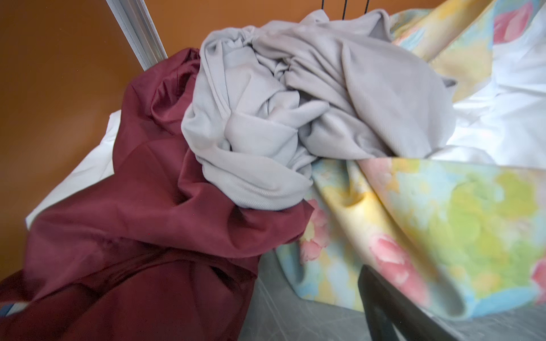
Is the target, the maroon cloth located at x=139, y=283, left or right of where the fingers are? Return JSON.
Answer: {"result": "left"}
